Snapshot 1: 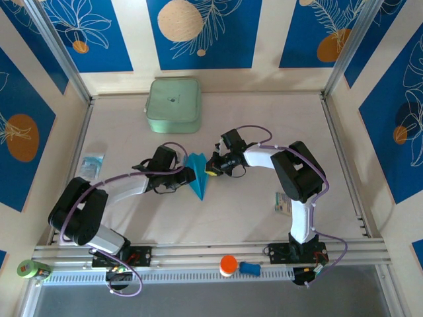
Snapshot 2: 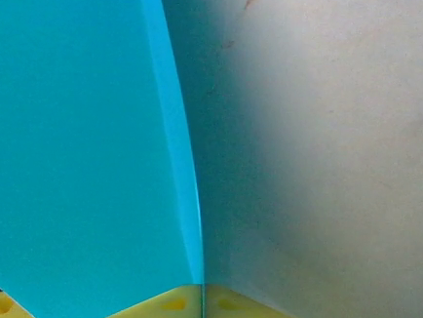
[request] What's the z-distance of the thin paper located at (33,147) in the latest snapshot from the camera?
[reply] around 8.8 cm
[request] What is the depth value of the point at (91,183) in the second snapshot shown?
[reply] around 9.4 cm
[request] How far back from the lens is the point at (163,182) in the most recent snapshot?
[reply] around 9.6 cm
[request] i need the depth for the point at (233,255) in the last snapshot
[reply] around 10.2 cm
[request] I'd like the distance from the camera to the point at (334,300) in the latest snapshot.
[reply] around 8.2 cm
